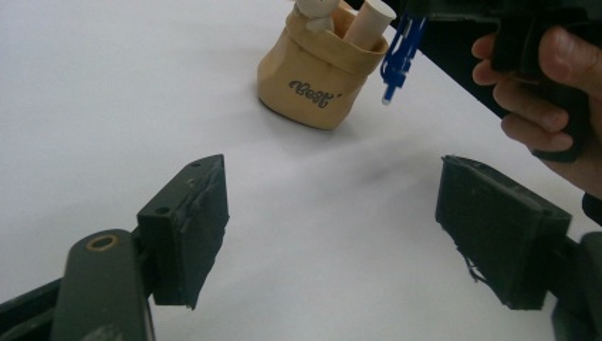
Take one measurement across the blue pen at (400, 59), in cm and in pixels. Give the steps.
True span ≈ 1.6 cm
Edges: (387, 54), (411, 63)
Span in pixels = √((411 - 387)² + (63 - 54)²) = 26 px
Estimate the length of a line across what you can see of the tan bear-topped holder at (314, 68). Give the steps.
True span ≈ 7.0 cm
Edges: (279, 41), (358, 91)
Span in pixels = √((358 - 279)² + (91 - 41)²) = 93 px
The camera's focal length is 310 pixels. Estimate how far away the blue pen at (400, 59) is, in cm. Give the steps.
Distance = focal length × true span / span in pixels = 310 × 1.6 / 26 = 19.1 cm
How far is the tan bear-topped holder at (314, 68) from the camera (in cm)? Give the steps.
Distance = focal length × true span / span in pixels = 310 × 7.0 / 93 = 23.3 cm
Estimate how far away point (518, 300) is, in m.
0.072
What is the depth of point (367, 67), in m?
0.221
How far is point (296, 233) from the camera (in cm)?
18.5
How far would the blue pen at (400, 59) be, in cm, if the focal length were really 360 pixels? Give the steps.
Distance = focal length × true span / span in pixels = 360 × 1.6 / 26 = 22.2 cm
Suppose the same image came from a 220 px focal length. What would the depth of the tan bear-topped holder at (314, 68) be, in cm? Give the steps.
Distance = focal length × true span / span in pixels = 220 × 7.0 / 93 = 16.6 cm
